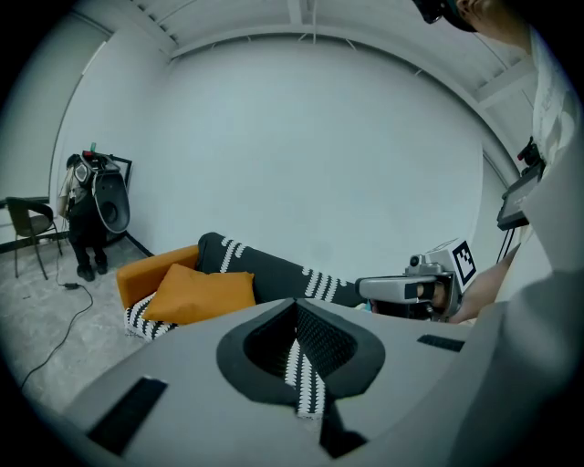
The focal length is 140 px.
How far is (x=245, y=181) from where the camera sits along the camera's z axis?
0.89 metres

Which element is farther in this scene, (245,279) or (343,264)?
(343,264)

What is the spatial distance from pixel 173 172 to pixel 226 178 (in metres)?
0.60

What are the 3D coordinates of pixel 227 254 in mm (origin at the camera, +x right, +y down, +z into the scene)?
(-448, 141, 881)

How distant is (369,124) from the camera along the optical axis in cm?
74.7

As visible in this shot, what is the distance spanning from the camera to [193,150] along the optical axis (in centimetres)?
89.7

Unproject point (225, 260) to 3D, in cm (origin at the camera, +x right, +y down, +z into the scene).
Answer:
(-45.9, 18.5, 87.3)

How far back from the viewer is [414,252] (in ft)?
2.67

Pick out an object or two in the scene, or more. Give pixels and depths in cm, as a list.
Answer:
- pillow (202,293): 53.3 cm

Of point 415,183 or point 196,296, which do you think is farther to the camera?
point 415,183

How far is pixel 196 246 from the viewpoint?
86.6 centimetres

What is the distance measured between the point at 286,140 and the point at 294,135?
68 millimetres

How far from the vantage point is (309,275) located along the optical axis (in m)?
0.86

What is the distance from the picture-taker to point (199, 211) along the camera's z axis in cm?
95.0

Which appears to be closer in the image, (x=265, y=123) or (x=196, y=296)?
(x=196, y=296)

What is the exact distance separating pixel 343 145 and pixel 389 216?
564 millimetres

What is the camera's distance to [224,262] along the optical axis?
2.857ft

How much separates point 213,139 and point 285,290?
1255 mm
